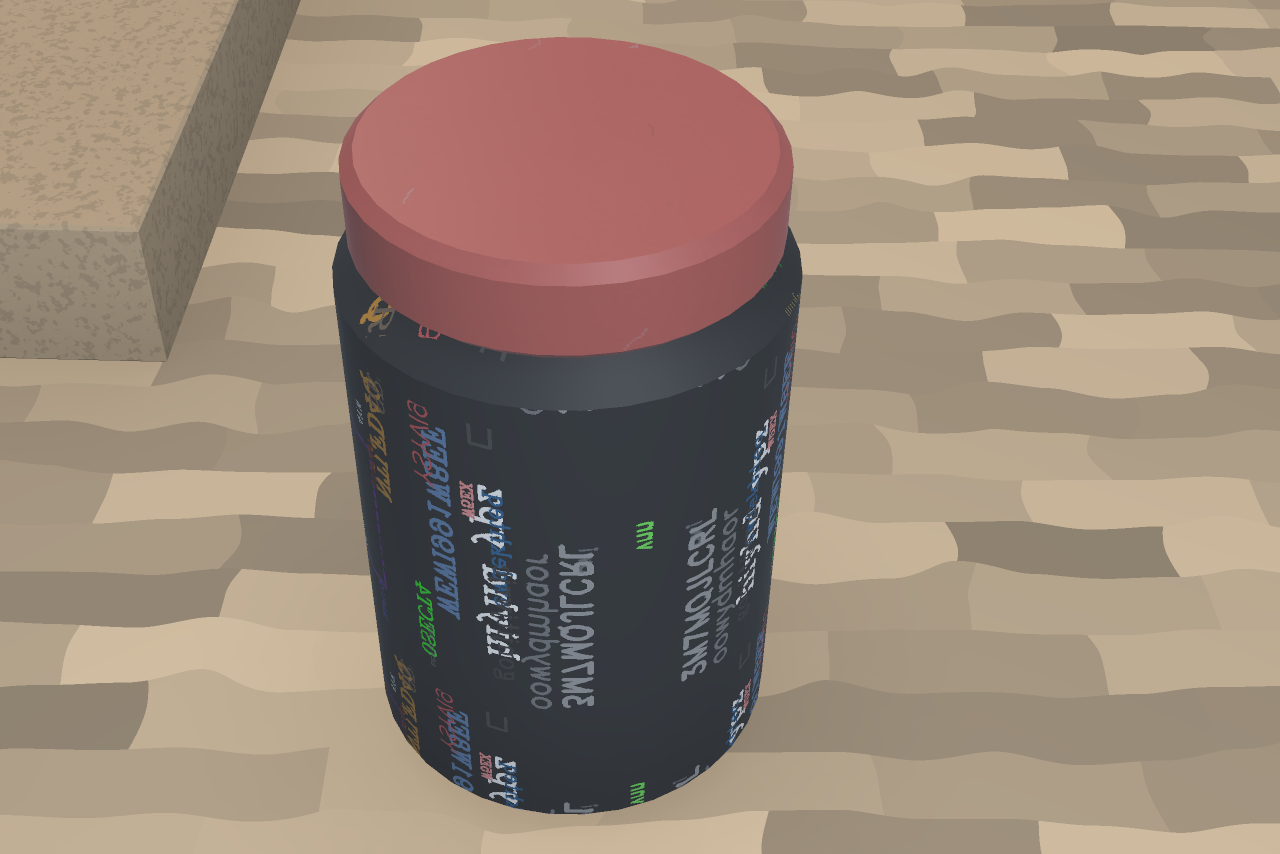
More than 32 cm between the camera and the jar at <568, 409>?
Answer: nope
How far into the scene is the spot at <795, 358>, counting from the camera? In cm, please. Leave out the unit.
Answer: 37.2
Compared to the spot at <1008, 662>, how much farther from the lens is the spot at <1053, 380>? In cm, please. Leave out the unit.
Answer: 6.3
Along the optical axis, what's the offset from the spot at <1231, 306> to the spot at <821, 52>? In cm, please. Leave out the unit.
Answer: 9.0
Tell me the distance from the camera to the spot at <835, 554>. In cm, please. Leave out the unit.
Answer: 32.6
